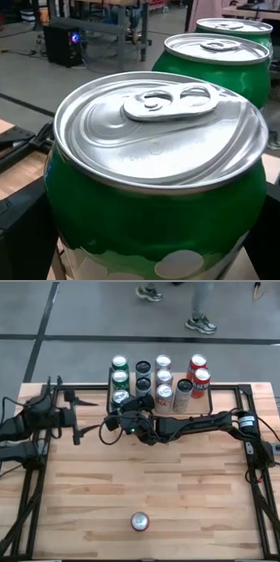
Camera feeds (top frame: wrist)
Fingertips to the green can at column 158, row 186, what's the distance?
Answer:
0.06 metres.
